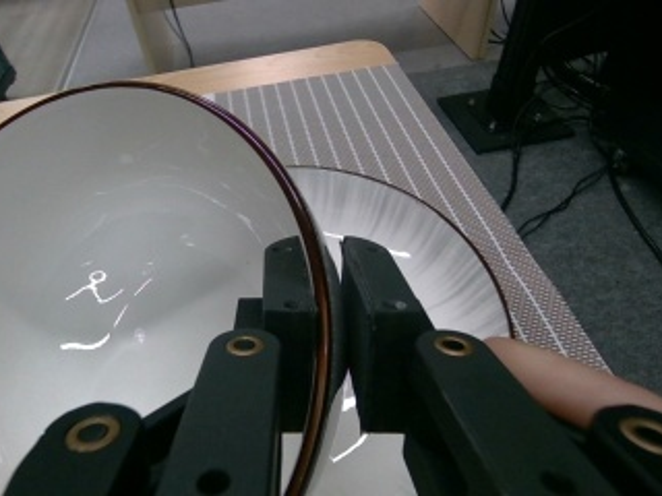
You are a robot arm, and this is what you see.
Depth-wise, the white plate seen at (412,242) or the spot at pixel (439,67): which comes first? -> The white plate seen at (412,242)
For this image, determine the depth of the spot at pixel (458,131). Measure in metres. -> 1.434 m
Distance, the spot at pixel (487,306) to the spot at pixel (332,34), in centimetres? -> 201.1 cm
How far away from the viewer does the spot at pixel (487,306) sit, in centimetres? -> 18.6 cm
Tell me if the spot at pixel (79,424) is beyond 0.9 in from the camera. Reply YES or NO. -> YES
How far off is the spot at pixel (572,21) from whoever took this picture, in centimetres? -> 123.4 cm
